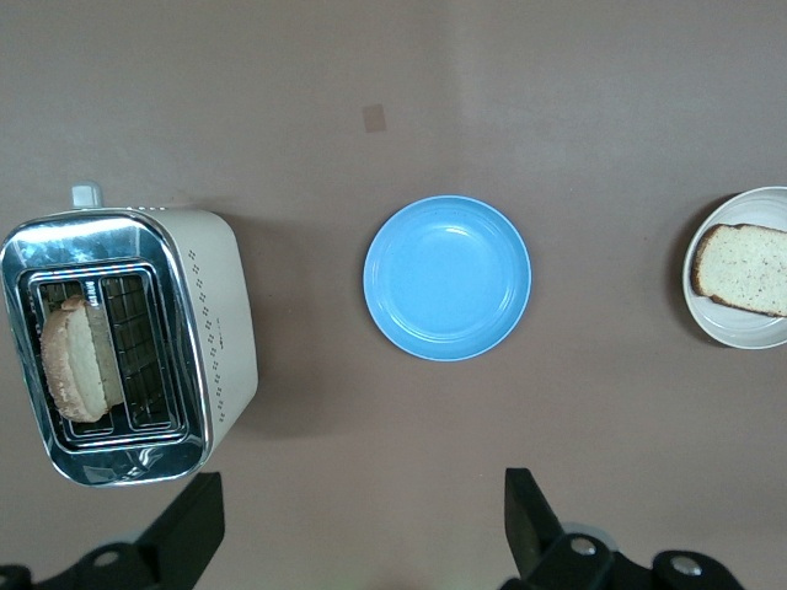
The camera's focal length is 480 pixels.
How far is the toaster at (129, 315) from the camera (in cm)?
42.6
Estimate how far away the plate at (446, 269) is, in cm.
57.5
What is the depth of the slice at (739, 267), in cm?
59.1
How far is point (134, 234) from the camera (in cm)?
38.9
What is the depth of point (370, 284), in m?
0.57
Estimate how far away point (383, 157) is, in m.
0.56
